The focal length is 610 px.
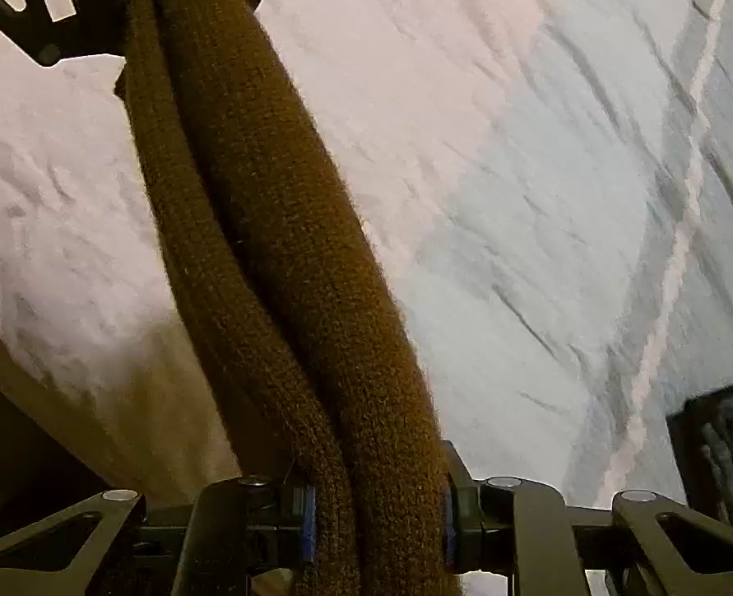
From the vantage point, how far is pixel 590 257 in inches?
23.07

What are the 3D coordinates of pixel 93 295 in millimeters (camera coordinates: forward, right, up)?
(420, -203, 3)

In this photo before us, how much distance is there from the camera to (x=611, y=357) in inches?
21.54

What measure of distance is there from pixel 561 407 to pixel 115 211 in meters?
0.408

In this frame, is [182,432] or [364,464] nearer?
[364,464]

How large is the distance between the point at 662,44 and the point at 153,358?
2.728 ft

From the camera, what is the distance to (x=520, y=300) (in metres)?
0.541

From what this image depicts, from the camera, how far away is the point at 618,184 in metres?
0.640

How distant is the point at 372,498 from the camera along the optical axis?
0.329 ft

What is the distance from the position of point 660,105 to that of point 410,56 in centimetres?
36.4

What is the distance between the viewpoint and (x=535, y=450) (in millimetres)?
489

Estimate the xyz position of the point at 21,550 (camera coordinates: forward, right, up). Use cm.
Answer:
(6.7, -4.7, -3.4)

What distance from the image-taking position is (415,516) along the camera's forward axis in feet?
0.325

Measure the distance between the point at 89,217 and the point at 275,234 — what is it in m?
0.386

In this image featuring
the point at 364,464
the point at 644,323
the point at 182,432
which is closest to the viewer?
the point at 364,464

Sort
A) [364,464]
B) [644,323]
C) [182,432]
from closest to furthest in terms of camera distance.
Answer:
[364,464] < [182,432] < [644,323]

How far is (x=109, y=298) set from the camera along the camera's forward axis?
42.3 centimetres

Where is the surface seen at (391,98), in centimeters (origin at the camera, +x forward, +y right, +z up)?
(58.9, 2.4, 20.1)

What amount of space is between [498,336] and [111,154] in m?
0.363

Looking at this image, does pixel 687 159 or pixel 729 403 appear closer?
pixel 729 403

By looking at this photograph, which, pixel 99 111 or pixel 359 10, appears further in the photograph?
pixel 359 10

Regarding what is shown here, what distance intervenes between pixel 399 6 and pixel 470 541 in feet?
2.211

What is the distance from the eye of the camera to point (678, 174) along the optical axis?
2.230ft
